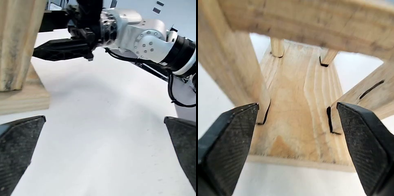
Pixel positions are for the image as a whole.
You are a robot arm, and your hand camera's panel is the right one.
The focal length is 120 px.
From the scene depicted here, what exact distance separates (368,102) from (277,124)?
0.301 ft

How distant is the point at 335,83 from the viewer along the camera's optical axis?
0.713 ft

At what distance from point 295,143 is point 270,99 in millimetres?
64

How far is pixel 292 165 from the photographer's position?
11.8cm

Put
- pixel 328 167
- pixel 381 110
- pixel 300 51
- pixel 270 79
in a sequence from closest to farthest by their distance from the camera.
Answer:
pixel 381 110
pixel 328 167
pixel 270 79
pixel 300 51

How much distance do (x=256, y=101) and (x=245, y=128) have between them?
0.037 meters

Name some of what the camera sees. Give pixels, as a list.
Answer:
- crossbar [326,24]

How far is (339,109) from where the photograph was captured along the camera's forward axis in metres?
0.092

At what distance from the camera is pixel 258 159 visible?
11.6 centimetres

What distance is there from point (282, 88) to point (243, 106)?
0.332 feet

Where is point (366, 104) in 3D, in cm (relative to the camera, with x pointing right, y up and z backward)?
(6.0, -0.5, -10.5)

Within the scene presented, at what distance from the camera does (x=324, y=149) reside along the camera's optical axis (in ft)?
0.412

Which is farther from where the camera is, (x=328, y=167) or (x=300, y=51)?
(x=300, y=51)

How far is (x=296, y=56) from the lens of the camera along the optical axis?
0.249 metres

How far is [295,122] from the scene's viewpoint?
0.141 m

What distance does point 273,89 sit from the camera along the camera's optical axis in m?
0.174

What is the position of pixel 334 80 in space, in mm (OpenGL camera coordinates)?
(68, 32, -223)
